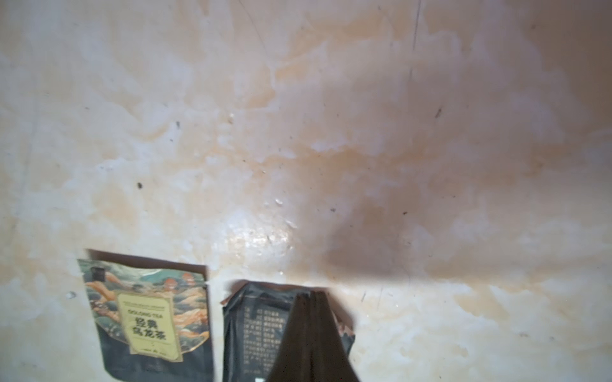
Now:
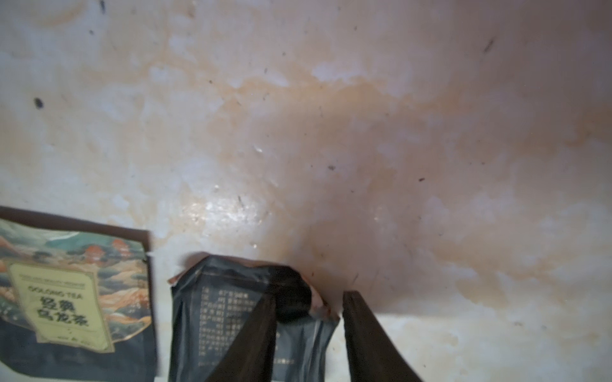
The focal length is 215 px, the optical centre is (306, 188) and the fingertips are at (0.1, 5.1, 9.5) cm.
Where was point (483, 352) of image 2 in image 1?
[494, 363]
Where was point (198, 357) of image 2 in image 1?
[243, 366]
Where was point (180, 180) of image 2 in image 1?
[226, 227]
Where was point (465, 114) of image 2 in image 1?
[430, 161]
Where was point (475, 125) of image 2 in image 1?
[440, 169]
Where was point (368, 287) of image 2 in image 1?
[375, 303]
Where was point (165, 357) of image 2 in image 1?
[219, 367]
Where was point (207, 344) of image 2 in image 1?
[250, 354]
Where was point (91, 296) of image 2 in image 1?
[168, 316]
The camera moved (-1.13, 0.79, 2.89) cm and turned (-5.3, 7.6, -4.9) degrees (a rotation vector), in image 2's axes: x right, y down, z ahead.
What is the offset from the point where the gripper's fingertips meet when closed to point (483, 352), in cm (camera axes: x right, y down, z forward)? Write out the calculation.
In image 1: (494, 363)
Lens distortion: small
With the camera's turn undone = (494, 363) rotated by (5.3, -7.6, 4.9) degrees = (427, 330)
Disparity in x = 427 − 483 = -56 px
Pixels from centre = 427 − 306 = 121 px
Depth = (focal length × move right − pixels from centre × move ahead) / disparity = (215 × (-1.13) − 121 × 2.89) / (-56) = (-242.95 − 349.69) / (-56) = -592.64 / (-56) = 10.6 cm
Right of the camera ≈ 8.7 cm
Down from the camera ≈ 7.6 cm
Offset = (right, down, depth) − fingertips = (8.7, 7.6, 10.6) − (0.1, 5.1, 9.5) = (8.6, 2.5, 1.1) cm
Between the fingers? no
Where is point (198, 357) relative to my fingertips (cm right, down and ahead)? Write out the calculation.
In image 1: (243, 366)
Lens distortion: small, but non-square pixels can throw off triangulation
Depth by eye ≈ 10.2 cm
Right of the camera ≈ -5.2 cm
Down from the camera ≈ 7.5 cm
Offset = (right, down, depth) − fingertips = (-5.2, 7.5, 10.2) − (0.1, 5.1, 9.5) = (-5.3, 2.4, 0.7) cm
Between the fingers? no
